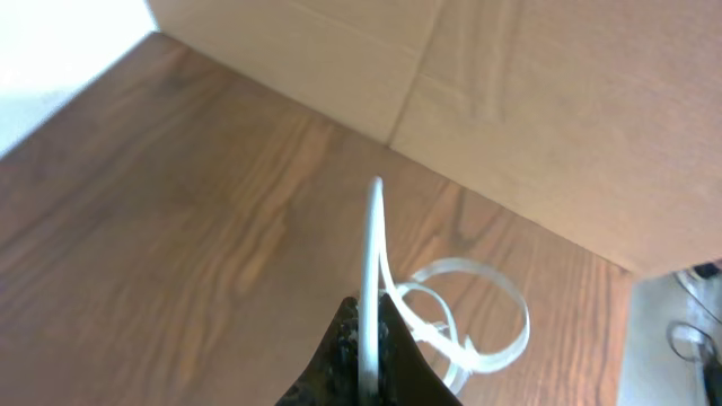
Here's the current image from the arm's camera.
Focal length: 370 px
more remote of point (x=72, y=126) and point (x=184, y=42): Point (x=184, y=42).
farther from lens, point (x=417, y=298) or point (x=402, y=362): Point (x=417, y=298).
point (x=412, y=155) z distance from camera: 536 millimetres.
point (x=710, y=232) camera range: 411 millimetres.
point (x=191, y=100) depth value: 543 millimetres.
